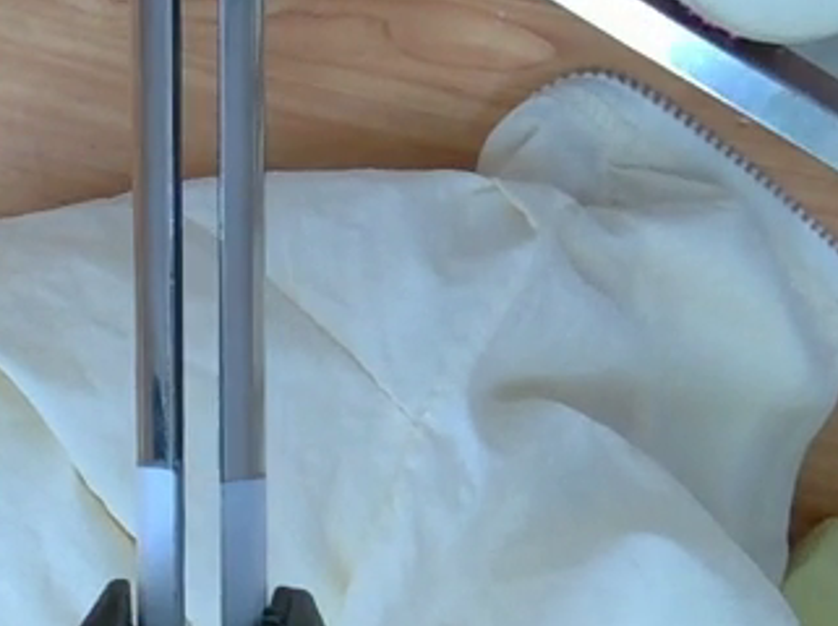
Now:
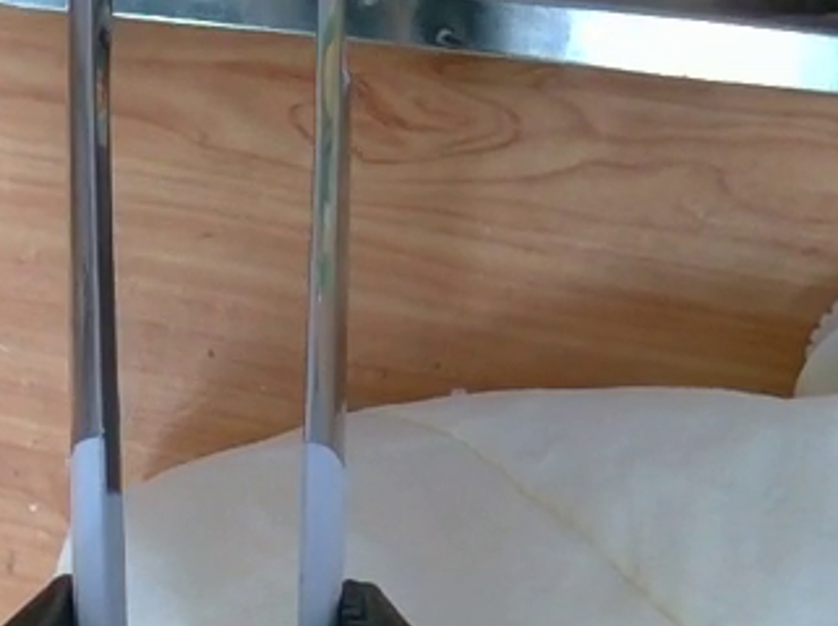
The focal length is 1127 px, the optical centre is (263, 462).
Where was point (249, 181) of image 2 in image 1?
[21, 12]
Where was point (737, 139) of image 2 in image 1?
out of view
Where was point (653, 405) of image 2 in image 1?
[312, 179]
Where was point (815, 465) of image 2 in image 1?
[414, 215]
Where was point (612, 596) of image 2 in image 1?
[266, 307]
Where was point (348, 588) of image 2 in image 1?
on the gripper
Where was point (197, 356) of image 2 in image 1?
out of view
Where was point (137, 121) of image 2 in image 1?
out of view
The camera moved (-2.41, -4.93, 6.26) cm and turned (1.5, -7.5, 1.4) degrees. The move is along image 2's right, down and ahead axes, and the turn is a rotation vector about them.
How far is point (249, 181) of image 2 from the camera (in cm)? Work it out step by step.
Same point in image 1: (21, 12)
Lens distortion: small
Corrected for the turn = (21, 12) rotated by (-1.5, 7.5, -1.4) degrees = (163, 58)
Disparity in y = 58 - 181 = -123 px
Pixels from centre = 58 - 462 = -404 px
Depth = (focal length * move down - pixels from centre * move ahead) / disparity = (1127 * (-4.93) - (-404) * 6.26) / (-123) = (-5556.11 - (-2529.04)) / (-123) = -3027.07 / (-123) = 24.6 cm
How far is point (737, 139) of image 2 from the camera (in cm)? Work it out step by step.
Same point in image 1: out of view, so can't triangulate
Depth by eye ~ 22.0 cm
